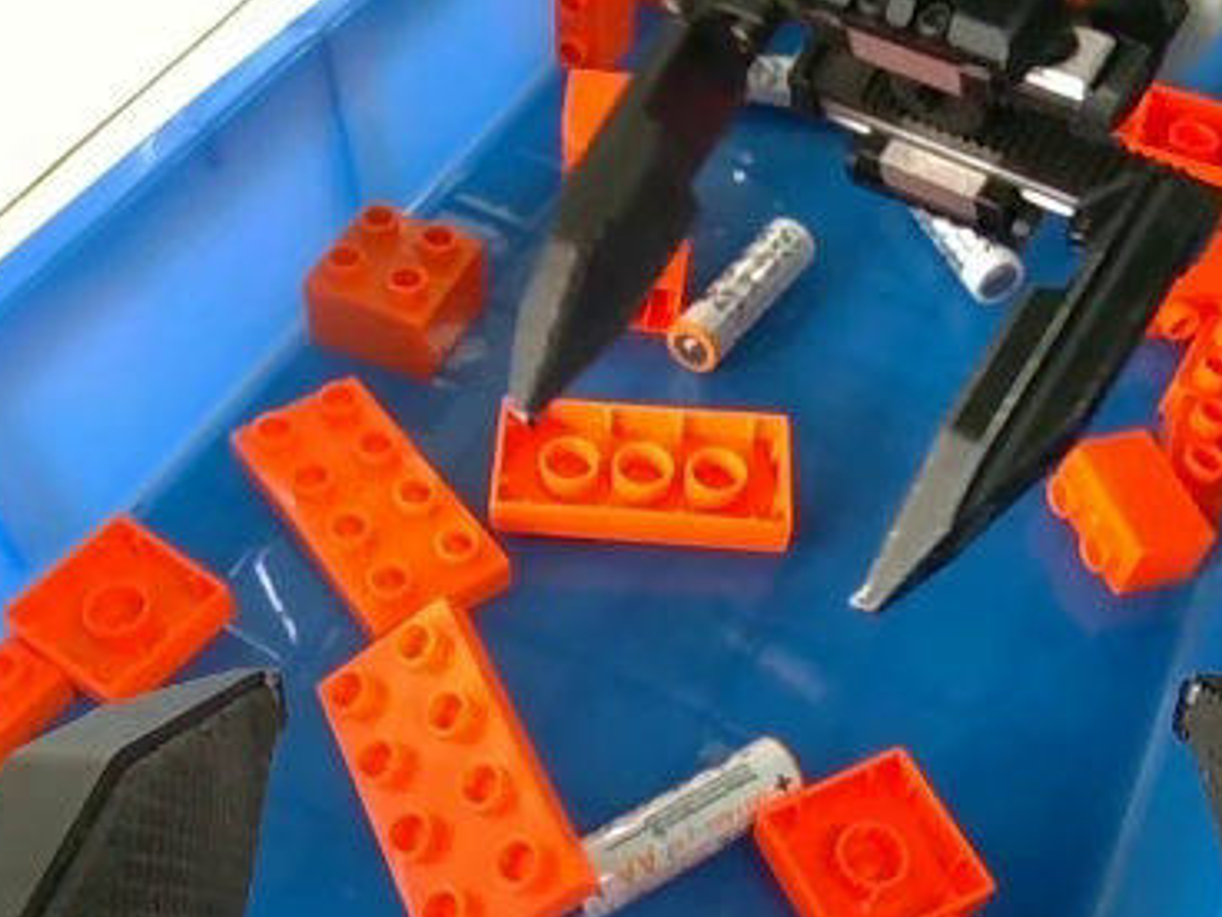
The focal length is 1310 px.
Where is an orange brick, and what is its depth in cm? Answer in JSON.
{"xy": [469, 825], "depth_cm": 21.8}
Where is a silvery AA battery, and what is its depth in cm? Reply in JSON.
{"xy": [669, 835], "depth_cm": 22.3}
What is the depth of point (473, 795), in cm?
21.9
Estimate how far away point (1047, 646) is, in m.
0.257
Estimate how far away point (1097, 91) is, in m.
0.190
